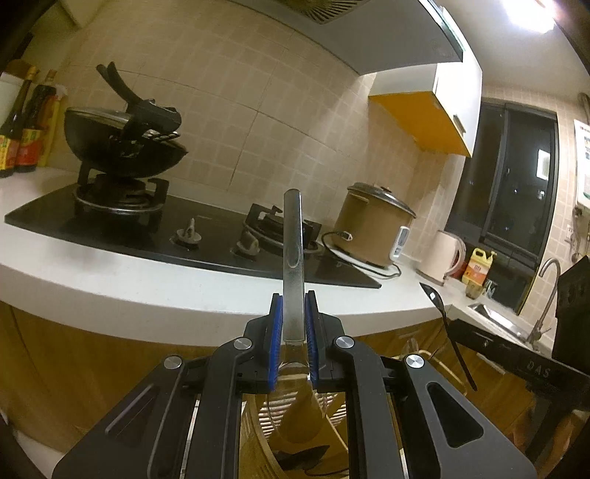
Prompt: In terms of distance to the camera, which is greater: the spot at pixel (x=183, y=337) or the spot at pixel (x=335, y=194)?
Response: spot at pixel (x=335, y=194)

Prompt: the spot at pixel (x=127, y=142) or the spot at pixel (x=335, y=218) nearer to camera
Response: spot at pixel (x=127, y=142)

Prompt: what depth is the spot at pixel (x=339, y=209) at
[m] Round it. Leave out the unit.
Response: 1.00

